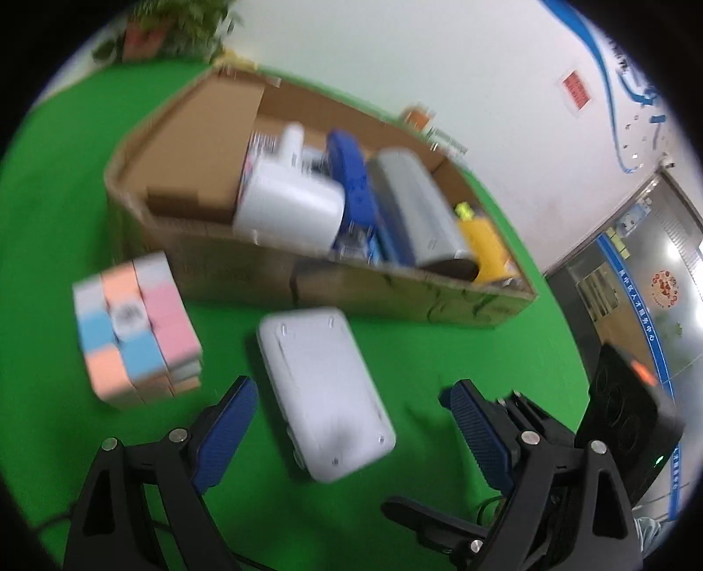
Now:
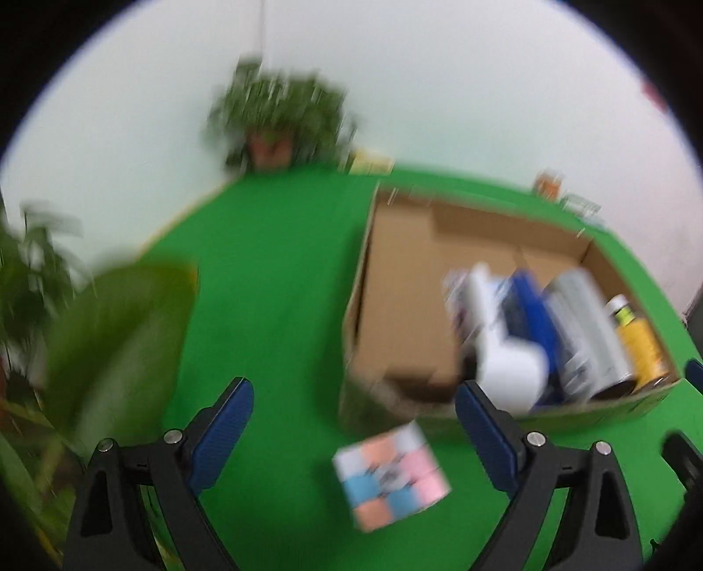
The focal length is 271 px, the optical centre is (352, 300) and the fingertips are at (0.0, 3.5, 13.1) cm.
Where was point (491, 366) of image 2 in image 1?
[265, 178]
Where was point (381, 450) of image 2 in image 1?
[121, 278]
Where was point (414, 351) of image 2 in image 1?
[188, 176]
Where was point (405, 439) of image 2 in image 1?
[152, 268]
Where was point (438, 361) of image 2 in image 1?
[213, 186]
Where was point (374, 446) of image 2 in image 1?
[116, 274]
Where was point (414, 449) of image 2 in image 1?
[161, 284]
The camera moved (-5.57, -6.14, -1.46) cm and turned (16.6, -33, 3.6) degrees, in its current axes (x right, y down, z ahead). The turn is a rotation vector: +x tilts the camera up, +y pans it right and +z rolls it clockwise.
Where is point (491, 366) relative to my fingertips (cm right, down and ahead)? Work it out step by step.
Match in image 1: (265, 178)
Lens distortion: too large to triangulate
Depth ≈ 15.6 cm
Right of the camera ≈ 9.0 cm
Down from the camera ≈ 4.3 cm
From the fingertips = (right, down, depth) - fingertips = (9.0, 4.3, 15.6) - (0.0, 3.5, 13.1) = (9.0, 0.8, 2.5) cm
Is that point where the fingertips would close? no
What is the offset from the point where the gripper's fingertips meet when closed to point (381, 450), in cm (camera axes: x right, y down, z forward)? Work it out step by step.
Match in image 1: (121, 278)
Lens distortion: too large to triangulate
Depth ≈ 14.4 cm
Right of the camera ≈ 1.7 cm
Down from the camera ≈ 9.0 cm
From the fingertips = (right, down, depth) - fingertips = (1.7, 9.0, 14.4) - (0.0, 3.5, 13.1) = (1.7, 5.5, 1.3) cm
Is that point where the fingertips would close? no
